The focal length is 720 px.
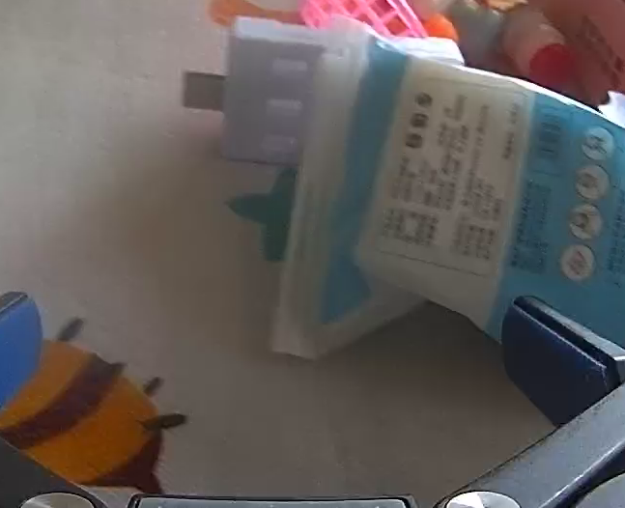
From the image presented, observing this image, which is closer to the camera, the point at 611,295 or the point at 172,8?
the point at 611,295

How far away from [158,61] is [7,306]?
7.54 inches

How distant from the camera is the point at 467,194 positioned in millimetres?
178

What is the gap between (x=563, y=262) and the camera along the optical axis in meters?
0.173

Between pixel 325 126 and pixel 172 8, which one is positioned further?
pixel 172 8

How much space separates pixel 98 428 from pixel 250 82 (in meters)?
0.123

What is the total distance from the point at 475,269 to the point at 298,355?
53 mm

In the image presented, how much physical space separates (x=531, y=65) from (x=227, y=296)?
0.607 ft

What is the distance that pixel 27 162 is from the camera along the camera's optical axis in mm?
232

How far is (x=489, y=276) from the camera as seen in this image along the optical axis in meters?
0.177

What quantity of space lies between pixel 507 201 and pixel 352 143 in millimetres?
43

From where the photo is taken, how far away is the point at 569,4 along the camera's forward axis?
328mm

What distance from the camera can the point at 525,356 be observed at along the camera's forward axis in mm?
128

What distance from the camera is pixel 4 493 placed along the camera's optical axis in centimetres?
6.6

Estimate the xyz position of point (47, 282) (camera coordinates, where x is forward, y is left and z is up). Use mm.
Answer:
(198, 75, -10)

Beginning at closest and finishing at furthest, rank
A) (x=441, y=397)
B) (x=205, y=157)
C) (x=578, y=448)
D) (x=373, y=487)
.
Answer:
(x=578, y=448)
(x=373, y=487)
(x=441, y=397)
(x=205, y=157)

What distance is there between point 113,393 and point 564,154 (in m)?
0.129

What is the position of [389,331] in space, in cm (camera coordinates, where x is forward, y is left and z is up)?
(20.5, -2.2, -2.3)

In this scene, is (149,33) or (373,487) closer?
(373,487)

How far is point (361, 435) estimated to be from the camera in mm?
179

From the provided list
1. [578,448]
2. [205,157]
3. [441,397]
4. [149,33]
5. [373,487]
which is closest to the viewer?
[578,448]

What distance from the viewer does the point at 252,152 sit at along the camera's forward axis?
9.83 inches

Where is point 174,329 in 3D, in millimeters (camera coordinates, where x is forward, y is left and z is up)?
(195, 37, -21)
